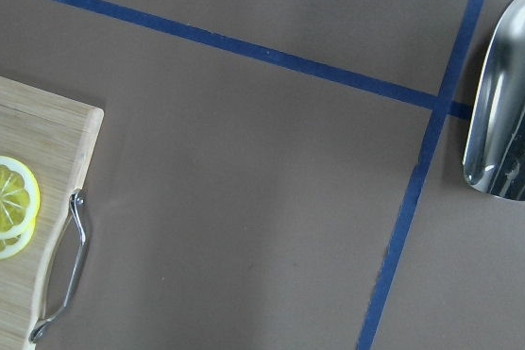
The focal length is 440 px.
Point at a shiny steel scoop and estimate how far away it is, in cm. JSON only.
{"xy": [506, 157], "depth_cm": 27.9}
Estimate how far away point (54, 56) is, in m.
0.32
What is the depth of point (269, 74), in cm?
30.9
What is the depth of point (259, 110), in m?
0.31
